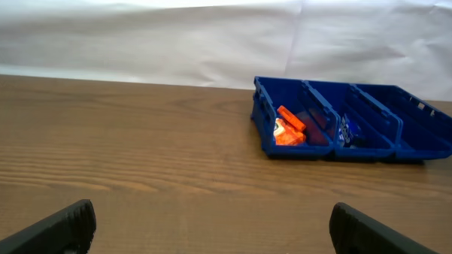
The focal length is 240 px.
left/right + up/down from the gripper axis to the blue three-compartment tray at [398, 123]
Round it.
right 11 inches / down 3 inches
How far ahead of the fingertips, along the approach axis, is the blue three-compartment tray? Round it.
11 inches
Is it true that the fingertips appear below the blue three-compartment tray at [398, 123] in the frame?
yes
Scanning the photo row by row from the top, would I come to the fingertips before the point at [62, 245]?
yes
